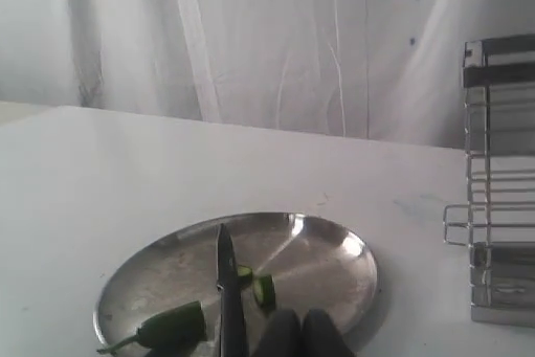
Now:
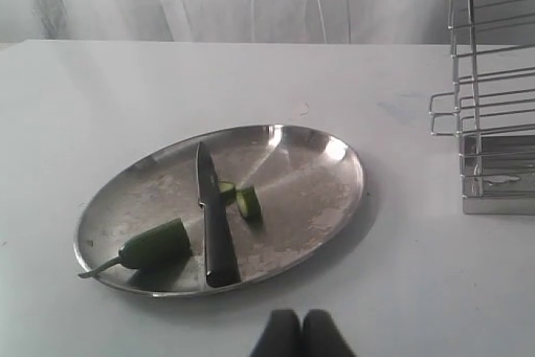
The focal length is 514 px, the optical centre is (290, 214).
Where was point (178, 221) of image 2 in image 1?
[197, 303]
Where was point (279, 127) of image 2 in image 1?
[300, 216]
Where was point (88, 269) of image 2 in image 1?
[106, 345]
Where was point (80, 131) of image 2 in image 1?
[107, 201]
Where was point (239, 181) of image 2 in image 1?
[257, 266]
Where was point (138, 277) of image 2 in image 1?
out of view
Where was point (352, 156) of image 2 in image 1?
[366, 252]
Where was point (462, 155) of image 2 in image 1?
[472, 266]
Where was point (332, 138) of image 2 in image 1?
[350, 233]
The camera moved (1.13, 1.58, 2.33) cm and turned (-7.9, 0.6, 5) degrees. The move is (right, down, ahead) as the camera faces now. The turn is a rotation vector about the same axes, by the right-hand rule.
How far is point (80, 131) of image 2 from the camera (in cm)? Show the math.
Same point in image 1: (107, 201)
Lens distortion: small
With the camera's turn undone = (107, 201) rotated by (7.9, -0.6, -5) degrees = (95, 146)
Disparity in x = 95 - 80 = 15 px
Pixels from centre = 95 - 290 = -195 px
Depth = (focal length * move right - pixels from centre * move ahead) / disparity = (514 * 1.13 - (-195) * 2.33) / 15 = (580.82 - (-454.35)) / 15 = 1035.17 / 15 = 69.0 cm
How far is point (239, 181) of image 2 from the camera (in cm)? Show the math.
Same point in image 1: (257, 266)
Lens distortion: small
With the camera's turn undone = (257, 266) rotated by (7.9, -0.6, -5) degrees = (253, 198)
Disparity in y = 198 - 181 = 17 px
Pixels from centre = 198 - 214 = -16 px
Depth = (focal length * move down - pixels from centre * move ahead) / disparity = (514 * 1.58 - (-16) * 2.33) / 17 = (812.12 - (-37.28)) / 17 = 849.4 / 17 = 50.0 cm
